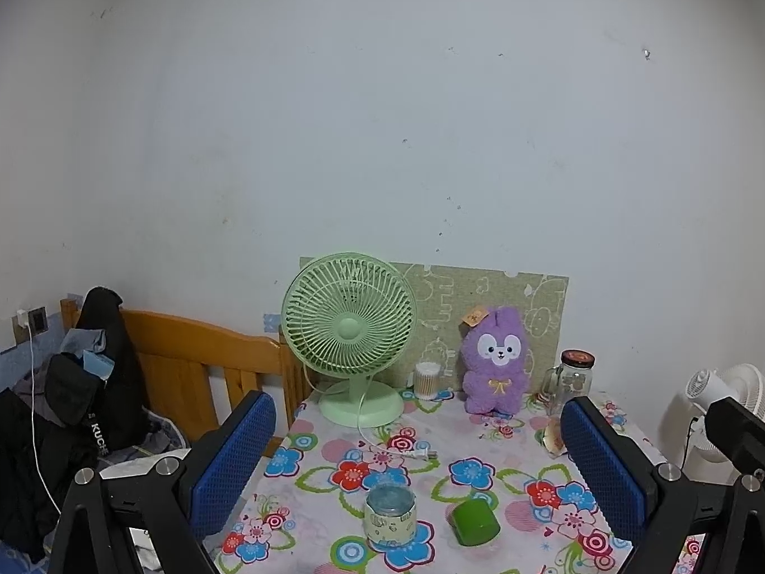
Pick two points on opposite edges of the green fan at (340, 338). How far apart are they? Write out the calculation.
Physical span: about 20.5 cm
Endpoints: (282, 329), (404, 348)
Span in the image = sqrt((404 - 282)^2 + (348 - 329)^2) = 123 px
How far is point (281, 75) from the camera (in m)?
0.627
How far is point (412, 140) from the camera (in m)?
0.667
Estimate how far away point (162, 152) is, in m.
0.653
